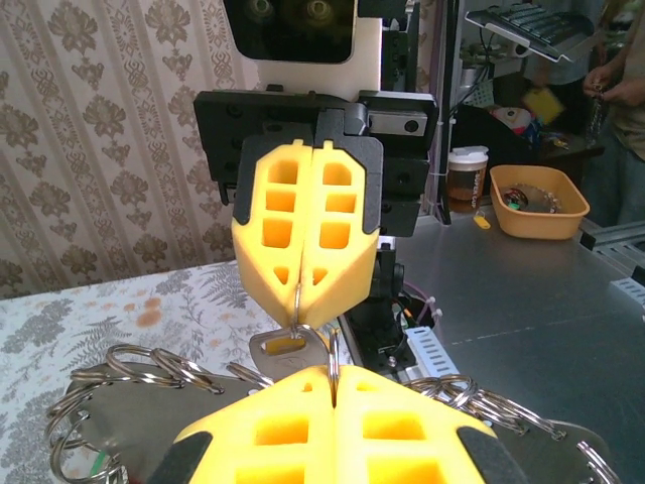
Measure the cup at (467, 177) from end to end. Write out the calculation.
True size ≈ 14.2 cm
Endpoints: (467, 147), (467, 212)
Apparent size = 212 - 147 = 65 px
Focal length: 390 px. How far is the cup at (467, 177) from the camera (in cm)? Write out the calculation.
Distance = focal length · true size / apparent size = 390 · 14.2 / 65 = 85.2 cm
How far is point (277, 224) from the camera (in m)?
0.13
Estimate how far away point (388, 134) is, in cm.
17.2
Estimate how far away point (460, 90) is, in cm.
75.4
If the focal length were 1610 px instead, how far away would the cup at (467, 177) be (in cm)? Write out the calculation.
Distance = focal length · true size / apparent size = 1610 · 14.2 / 65 = 351.7 cm
